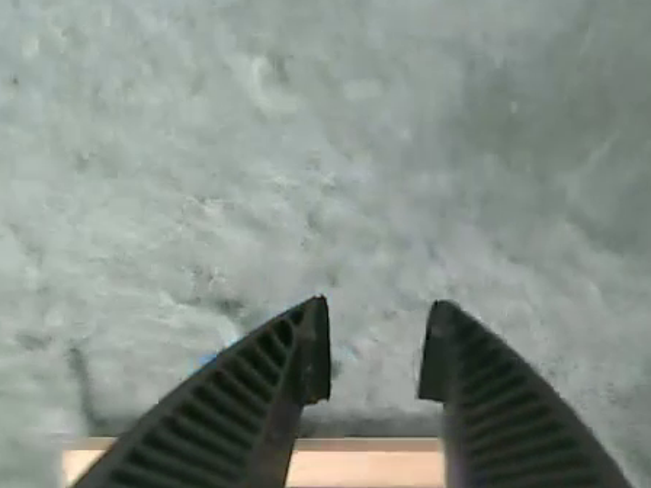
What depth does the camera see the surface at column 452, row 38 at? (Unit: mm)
173
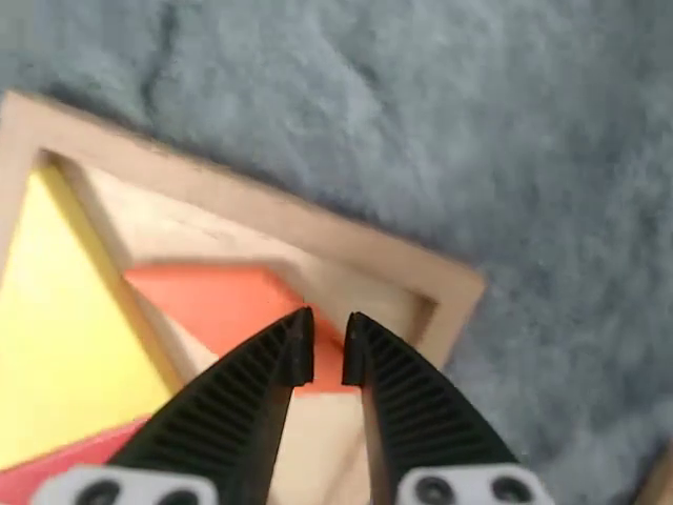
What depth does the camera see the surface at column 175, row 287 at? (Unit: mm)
123
